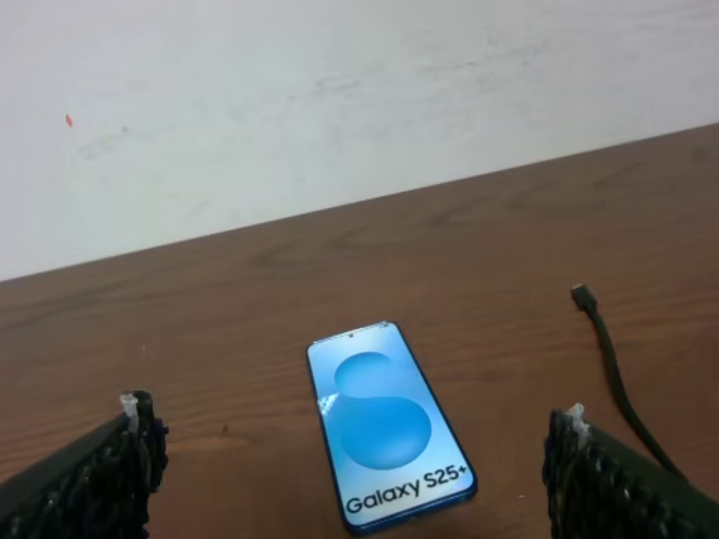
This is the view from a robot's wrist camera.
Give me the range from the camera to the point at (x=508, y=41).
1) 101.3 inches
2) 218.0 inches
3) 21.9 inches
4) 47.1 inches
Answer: 3) 21.9 inches
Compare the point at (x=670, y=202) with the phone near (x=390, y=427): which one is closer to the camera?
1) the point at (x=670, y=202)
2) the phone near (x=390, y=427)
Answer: 2) the phone near (x=390, y=427)
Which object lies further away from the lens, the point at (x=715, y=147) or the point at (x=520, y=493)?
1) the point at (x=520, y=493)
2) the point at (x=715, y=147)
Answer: 2) the point at (x=715, y=147)
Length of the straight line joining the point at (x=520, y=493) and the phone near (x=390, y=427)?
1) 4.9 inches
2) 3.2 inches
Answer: 2) 3.2 inches
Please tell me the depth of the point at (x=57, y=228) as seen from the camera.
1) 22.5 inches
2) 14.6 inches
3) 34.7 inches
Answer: 1) 22.5 inches
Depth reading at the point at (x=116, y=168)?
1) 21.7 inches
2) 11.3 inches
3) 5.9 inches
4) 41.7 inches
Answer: 1) 21.7 inches
